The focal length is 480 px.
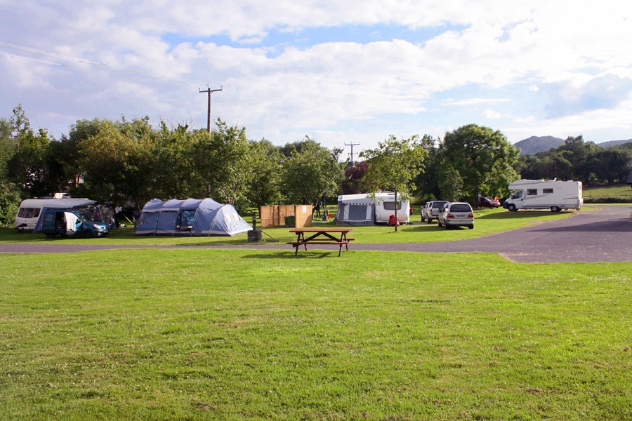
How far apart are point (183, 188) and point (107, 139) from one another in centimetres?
621

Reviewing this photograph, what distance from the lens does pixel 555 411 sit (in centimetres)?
428

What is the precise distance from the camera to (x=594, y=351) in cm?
562

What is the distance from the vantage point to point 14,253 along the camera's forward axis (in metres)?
19.9

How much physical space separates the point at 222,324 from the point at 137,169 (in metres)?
29.2

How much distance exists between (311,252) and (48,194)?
37910 millimetres

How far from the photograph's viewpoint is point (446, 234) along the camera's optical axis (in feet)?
83.9

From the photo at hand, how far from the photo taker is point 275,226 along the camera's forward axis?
37.3 meters

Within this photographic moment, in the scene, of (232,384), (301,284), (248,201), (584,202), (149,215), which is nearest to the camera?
(232,384)

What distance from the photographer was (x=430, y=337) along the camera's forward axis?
20.7 ft

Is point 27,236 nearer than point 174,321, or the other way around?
point 174,321

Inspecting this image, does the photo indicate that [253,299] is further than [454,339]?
Yes

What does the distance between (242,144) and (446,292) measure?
27.7 meters

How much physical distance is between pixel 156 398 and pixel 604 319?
6157 mm

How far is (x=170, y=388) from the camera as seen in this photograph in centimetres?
499

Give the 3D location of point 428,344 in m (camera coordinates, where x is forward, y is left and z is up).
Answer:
(6.04, -1.42, -1.69)

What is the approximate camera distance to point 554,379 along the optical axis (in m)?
4.89

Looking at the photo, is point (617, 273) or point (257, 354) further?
point (617, 273)

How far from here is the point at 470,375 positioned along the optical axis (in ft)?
16.7

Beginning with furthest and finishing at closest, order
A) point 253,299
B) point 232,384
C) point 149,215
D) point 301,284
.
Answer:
point 149,215, point 301,284, point 253,299, point 232,384

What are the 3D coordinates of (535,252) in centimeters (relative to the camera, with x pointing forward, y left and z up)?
(1581, -725, -140)

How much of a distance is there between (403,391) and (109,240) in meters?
26.4

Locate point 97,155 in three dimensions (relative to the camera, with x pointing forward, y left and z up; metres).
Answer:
(33.28, 15.16, 3.83)
